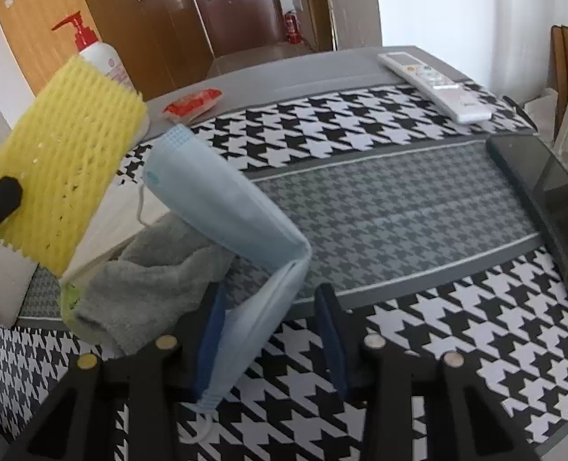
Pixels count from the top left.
### Tell me which of pixel (66, 178) and pixel (116, 372) is more distant from the lens.
Pixel (66, 178)

### For this photo, is pixel (40, 207) or pixel (379, 123) closer to the camera?
Pixel (40, 207)

### Compute the depth of pixel (422, 193) in camera coordinates.
~17.2 cm

### I want to know how far pixel (411, 296) is from the camera.
~13.3 cm

### In three-dimensional space, how far apart are pixel (66, 178) and pixel (413, 205)?
~20.6 cm

### What's the distance to pixel (413, 205) from the camera position?
~16.8 cm

### From pixel (379, 123), how far is pixel (422, 193)?
~9.3 cm

